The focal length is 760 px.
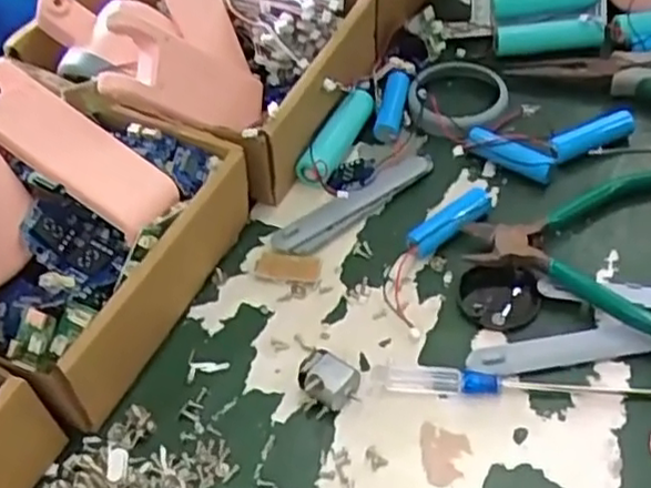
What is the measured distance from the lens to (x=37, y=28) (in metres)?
0.409

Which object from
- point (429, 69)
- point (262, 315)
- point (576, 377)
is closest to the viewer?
point (576, 377)

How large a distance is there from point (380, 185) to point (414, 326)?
0.286ft

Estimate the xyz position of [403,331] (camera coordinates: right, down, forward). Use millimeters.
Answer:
(35, 39, 339)

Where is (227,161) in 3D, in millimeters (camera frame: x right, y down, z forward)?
(-46, -39, 359)

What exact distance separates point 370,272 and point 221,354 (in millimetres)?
82

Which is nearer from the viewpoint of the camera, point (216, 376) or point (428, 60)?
point (216, 376)

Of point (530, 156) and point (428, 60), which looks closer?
point (530, 156)

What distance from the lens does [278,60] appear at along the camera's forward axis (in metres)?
0.420

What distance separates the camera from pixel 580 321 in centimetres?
33.8

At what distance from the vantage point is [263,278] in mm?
367

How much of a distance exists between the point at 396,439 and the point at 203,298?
11.8 centimetres

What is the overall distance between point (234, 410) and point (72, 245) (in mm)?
98

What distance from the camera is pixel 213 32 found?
42.0cm

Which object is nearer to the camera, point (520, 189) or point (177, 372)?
point (177, 372)

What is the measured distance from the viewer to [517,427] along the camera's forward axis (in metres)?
0.309

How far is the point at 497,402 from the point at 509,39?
0.809ft

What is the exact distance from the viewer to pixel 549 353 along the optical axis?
32.5 cm

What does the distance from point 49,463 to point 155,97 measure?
0.164m

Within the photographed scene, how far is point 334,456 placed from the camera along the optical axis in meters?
0.307

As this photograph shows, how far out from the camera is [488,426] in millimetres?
309

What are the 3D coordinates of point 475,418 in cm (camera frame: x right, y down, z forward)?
(6.2, 7.2, 31.1)

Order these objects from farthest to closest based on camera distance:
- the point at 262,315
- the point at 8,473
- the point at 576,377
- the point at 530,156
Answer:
1. the point at 530,156
2. the point at 262,315
3. the point at 576,377
4. the point at 8,473
